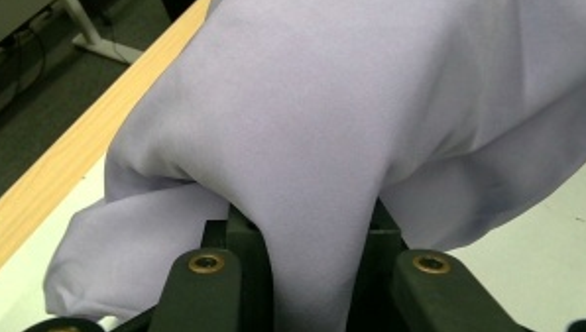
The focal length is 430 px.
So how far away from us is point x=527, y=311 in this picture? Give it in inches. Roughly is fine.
10 inches
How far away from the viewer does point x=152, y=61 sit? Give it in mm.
496 millimetres
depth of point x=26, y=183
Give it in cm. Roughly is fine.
40 centimetres
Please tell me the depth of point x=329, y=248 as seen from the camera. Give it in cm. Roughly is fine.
8 centimetres
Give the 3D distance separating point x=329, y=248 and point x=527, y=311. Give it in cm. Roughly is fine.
23 centimetres
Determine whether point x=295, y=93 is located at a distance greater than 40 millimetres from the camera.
yes
